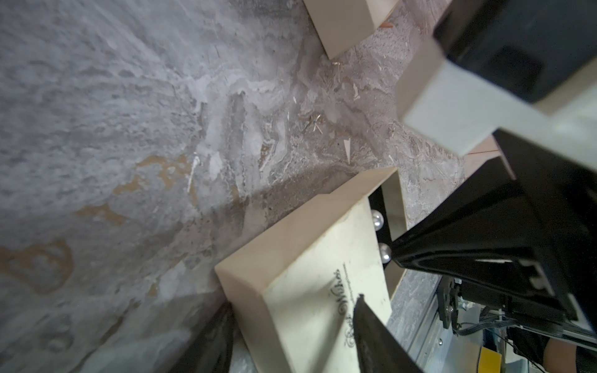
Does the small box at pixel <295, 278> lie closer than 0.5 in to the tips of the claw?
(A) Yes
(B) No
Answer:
(B)
